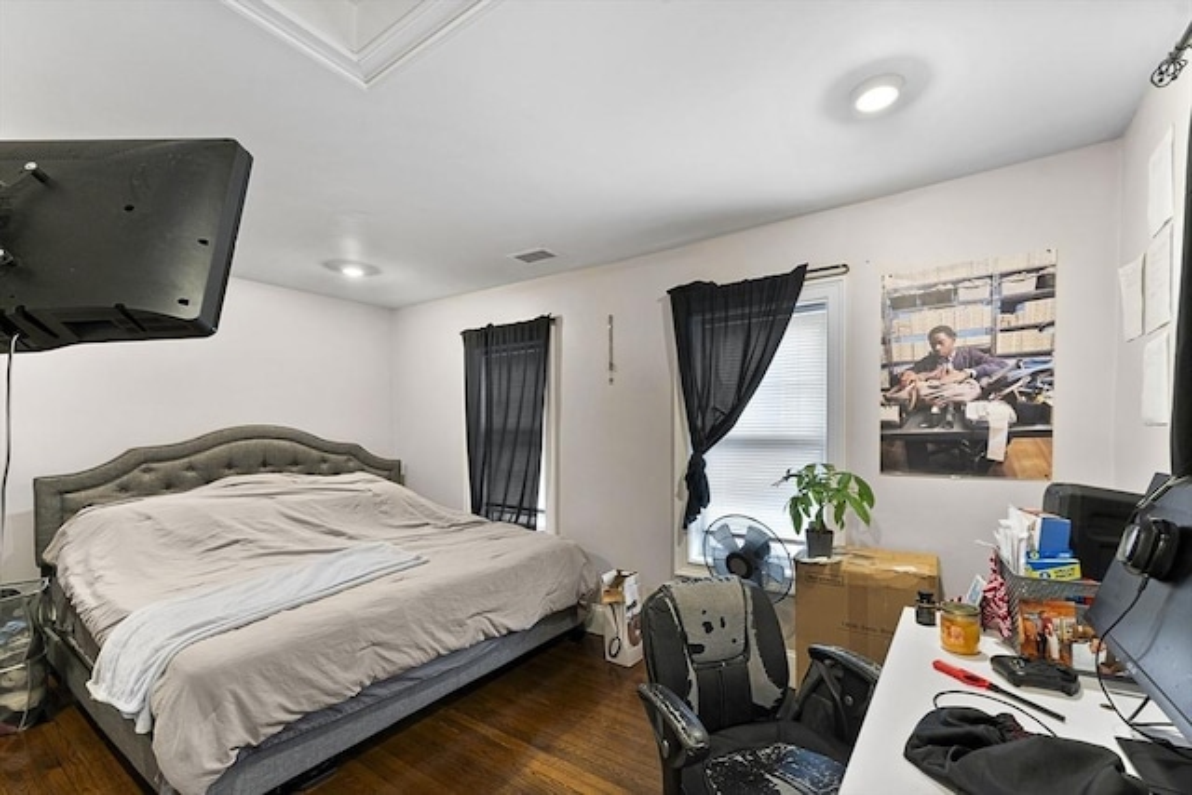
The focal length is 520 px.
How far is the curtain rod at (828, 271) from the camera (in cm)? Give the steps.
Edge pixels: (806, 274), (850, 268)
Actual span across the line of sight ≈ 22.5 cm
Span in the image = √((850 - 806)² + (274 - 268)²) = 44 px
Distance = focal length × actual span / span in the image = 520 × 22.5 / 44 = 265.9 cm
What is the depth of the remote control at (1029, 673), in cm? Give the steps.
Edge pixels: (991, 666), (1079, 682)
Actual span across the line of sight ≈ 22.0 cm
Span in the image = √((1079 - 991)² + (682 - 666)²) = 89 px
Distance = focal length × actual span / span in the image = 520 × 22.0 / 89 = 128.5 cm
